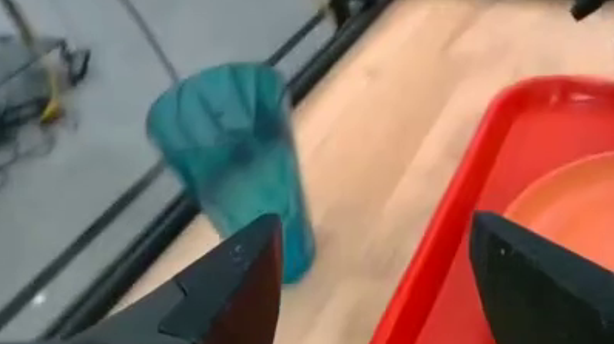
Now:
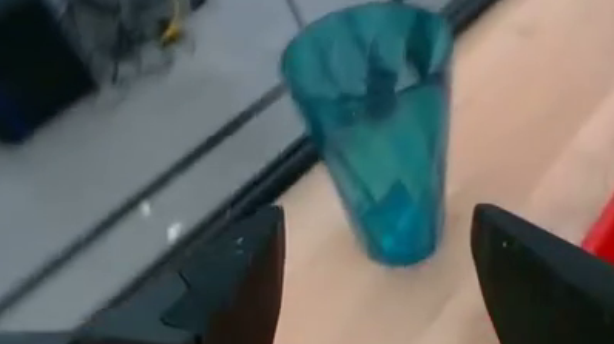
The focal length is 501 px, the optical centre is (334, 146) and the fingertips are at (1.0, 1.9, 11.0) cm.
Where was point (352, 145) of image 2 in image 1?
[222, 189]
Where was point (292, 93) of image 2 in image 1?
[163, 151]
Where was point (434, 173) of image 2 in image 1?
[293, 204]
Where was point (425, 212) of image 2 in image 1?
[293, 238]
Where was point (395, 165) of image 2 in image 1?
[262, 202]
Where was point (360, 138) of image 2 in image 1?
[228, 182]
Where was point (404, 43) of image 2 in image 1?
[254, 95]
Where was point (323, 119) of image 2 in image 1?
[192, 169]
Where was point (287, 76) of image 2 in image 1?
[157, 136]
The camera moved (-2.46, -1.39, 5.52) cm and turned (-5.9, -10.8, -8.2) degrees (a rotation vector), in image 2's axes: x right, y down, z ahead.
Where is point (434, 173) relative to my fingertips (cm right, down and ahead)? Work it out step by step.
Same point in image 1: (293, 204)
Lens distortion: small
Corrected for the turn = (293, 204) rotated by (5.9, 10.8, 8.2) degrees = (383, 153)
Disparity in x = 383 - 434 = -51 px
Pixels from centre = 383 - 334 = 49 px
Depth = (focal length * move right - pixels from centre * move ahead) / disparity = (501 * (-2.46) - 49 * 5.52) / (-51) = (-1232.46 - 270.48) / (-51) = -1502.94 / (-51) = 29.5 cm
Right of the camera = (x - centre x) * depth / focal length = (434 - 334) * 29.5 / 501 = 5.9 cm
Down from the camera = (y - centre y) * depth / focal length = (173 - 146) * 29.5 / 501 = 1.6 cm
Offset = (right, down, depth) - fingertips = (5.9, 1.6, 29.5) - (1.0, 1.9, 11.0) = (4.9, -0.3, 18.5) cm
If I closed now, would that point be between the fingertips? no
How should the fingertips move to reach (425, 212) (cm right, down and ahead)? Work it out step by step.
Same point in image 1: (293, 238)
Lens distortion: small
Corrected for the turn = (293, 238) rotated by (5.9, 10.8, 8.2) degrees = (378, 186)
Disparity in x = 378 - 425 = -47 px
Pixels from centre = 378 - 334 = 44 px
Depth = (focal length * move right - pixels from centre * move ahead) / disparity = (501 * (-2.46) - 44 * 5.52) / (-47) = (-1232.46 - 242.88) / (-47) = -1475.34 / (-47) = 31.4 cm
Right of the camera = (x - centre x) * depth / focal length = (425 - 334) * 31.4 / 501 = 5.7 cm
Down from the camera = (y - centre y) * depth / focal length = (212 - 146) * 31.4 / 501 = 4.1 cm
Offset = (right, down, depth) - fingertips = (5.7, 4.1, 31.4) - (1.0, 1.9, 11.0) = (4.7, 2.2, 20.4) cm
If I closed now, would that point be between the fingertips? no
